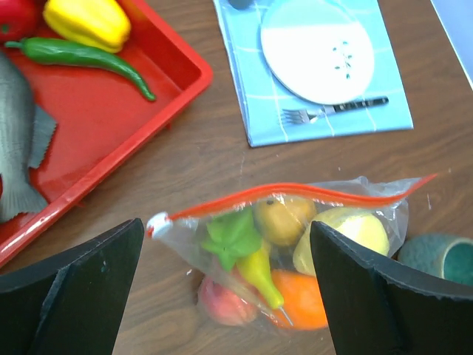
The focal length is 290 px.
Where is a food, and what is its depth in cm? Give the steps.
Position in the image: (89, 22)
Endpoints: (50, 26), (130, 26)
Size in pixels = 130 - 50 = 80 px
Physical size ≈ 9.5 cm
Distance from the camera = focal length * physical size / size in pixels = 290 * 9.5 / 80 = 34.4 cm
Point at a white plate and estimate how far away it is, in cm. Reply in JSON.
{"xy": [318, 49], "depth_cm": 48.2}
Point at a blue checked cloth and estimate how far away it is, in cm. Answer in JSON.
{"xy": [263, 96], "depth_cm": 44.3}
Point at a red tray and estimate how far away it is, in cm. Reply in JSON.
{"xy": [106, 120], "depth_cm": 37.6}
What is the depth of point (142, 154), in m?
0.384
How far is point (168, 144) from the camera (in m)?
0.396
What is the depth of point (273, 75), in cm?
45.6
